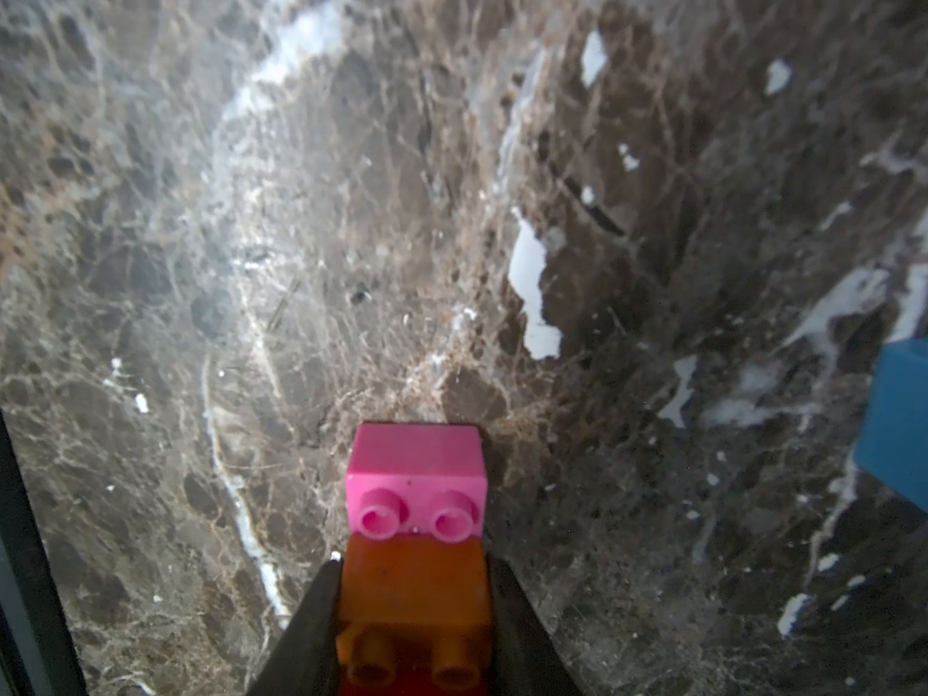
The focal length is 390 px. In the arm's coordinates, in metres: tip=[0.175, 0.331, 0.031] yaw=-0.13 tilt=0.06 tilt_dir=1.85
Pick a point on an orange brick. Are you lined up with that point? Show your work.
Orange brick: at (411, 577)
Where the gripper would land: (410, 580)
Error right in the picture ≈ 0.000 m
Error up in the picture ≈ 0.013 m
Picture right, in the arm's axes = (cos(yaw), sin(yaw)) = (cos(-0.13), sin(-0.13)) = (0.992, -0.130)
Picture up, in the arm's axes = (-sin(yaw), cos(yaw)) = (0.130, 0.992)
Move = error right * picture right + error up * picture up = 0.000 * (0.992, -0.130) + 0.013 * (0.130, 0.992) = (0.002, 0.013) m
Target = tip + move = (0.175, 0.331) + (0.002, 0.013) = (0.177, 0.344) m
Distance to move = sqrt(0.002^2 + 0.013^2) = 0.013 m
Lined up (within 0.02 m)? 0.013 < 0.02, so yes
